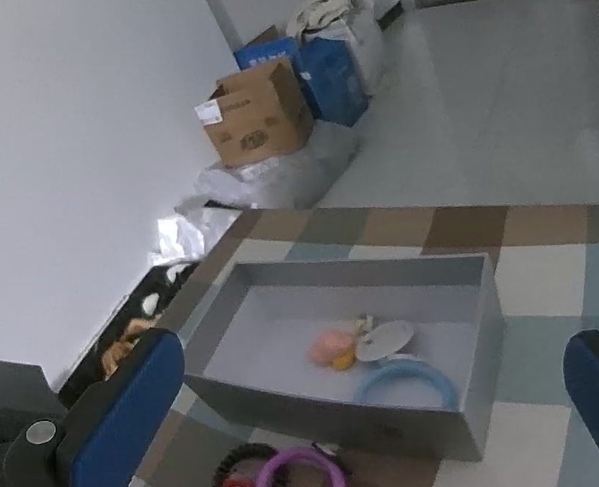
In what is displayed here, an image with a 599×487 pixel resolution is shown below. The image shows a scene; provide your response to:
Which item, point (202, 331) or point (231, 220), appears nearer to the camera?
point (202, 331)

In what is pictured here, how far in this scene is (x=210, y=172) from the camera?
1.313 meters

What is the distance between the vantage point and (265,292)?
340 mm

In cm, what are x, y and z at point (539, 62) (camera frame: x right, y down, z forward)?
(82.3, -62.6, 133.7)

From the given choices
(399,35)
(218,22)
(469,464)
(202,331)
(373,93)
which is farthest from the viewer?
(399,35)

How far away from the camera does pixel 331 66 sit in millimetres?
1374

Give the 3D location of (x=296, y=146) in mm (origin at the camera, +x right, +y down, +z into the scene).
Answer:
(-10, -265, 1237)

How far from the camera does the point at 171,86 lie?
48.67 inches

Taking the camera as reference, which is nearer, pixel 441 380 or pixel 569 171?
pixel 441 380

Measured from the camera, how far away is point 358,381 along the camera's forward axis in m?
0.281

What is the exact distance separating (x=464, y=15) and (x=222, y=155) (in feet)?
5.033

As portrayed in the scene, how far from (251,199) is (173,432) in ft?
3.158

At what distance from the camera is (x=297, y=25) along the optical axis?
1.440 m

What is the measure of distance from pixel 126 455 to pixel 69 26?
3.924 feet

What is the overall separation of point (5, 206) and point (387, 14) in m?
2.087

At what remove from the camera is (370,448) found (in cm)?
23.7

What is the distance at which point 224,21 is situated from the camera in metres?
1.378

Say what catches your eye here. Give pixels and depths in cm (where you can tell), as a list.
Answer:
- white disc [387,337]: 28.7 cm
- blue ring [407,385]
